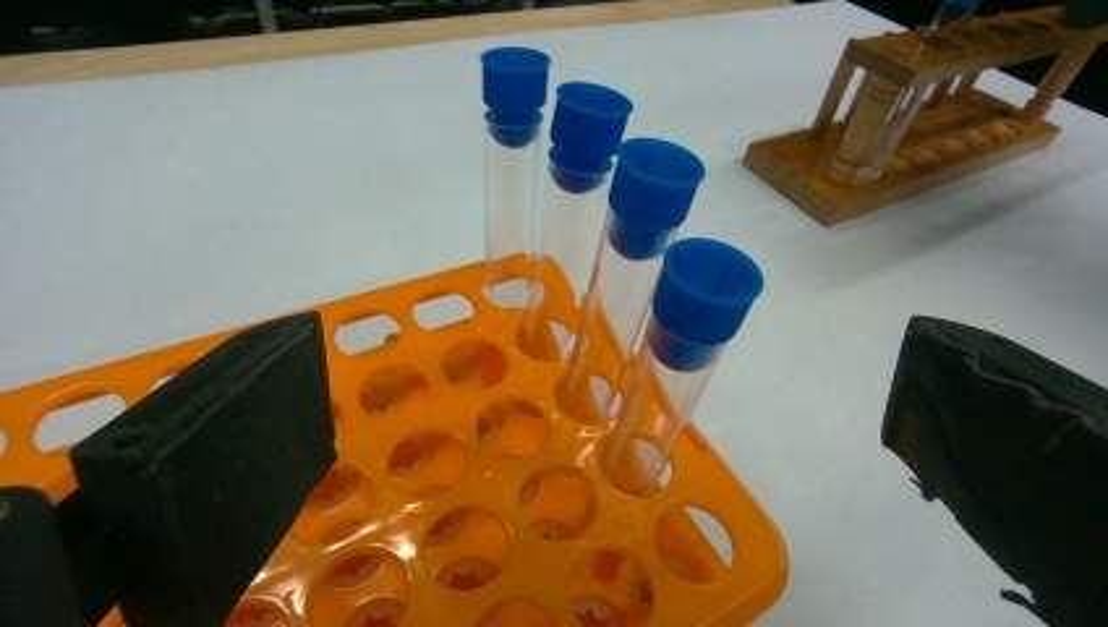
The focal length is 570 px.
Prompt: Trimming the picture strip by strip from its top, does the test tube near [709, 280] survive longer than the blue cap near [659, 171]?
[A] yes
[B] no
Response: A

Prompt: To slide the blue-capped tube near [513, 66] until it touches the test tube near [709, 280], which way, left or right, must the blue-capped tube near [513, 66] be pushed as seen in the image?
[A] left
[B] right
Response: B

